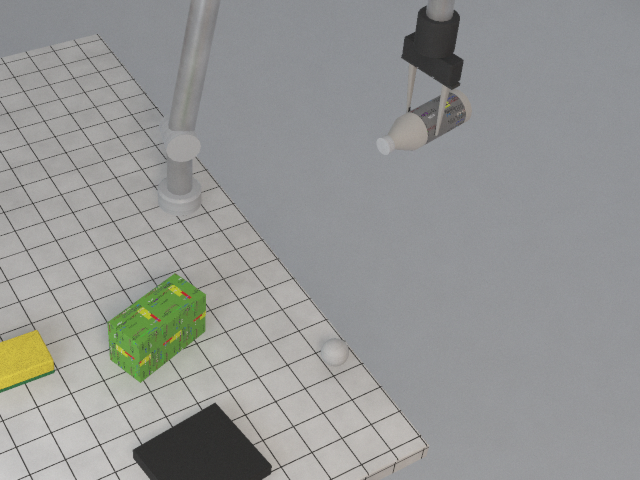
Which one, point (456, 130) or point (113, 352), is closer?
point (113, 352)

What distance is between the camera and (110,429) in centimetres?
142.2

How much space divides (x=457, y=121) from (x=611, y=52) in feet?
7.243

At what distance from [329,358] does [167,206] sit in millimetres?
394

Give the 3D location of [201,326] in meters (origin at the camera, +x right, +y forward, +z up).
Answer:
(-0.169, 1.540, -0.124)

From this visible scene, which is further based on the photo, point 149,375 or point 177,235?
point 177,235

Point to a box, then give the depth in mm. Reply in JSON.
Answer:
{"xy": [157, 327], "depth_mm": 1451}

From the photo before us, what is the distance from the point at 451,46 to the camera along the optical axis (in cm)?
166.1

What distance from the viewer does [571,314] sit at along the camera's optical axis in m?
2.869

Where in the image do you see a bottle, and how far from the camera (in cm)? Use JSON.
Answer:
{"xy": [425, 123], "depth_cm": 176.0}

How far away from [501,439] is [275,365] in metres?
1.178

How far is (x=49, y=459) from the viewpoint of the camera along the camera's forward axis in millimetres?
1381

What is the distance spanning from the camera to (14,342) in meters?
1.477

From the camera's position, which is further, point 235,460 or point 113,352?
point 113,352

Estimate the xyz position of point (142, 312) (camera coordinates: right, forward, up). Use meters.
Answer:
(-0.242, 1.468, -0.099)

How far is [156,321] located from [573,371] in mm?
1549

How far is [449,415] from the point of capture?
2591 mm

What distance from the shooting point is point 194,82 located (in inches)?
61.75

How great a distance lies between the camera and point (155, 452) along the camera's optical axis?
4.522ft
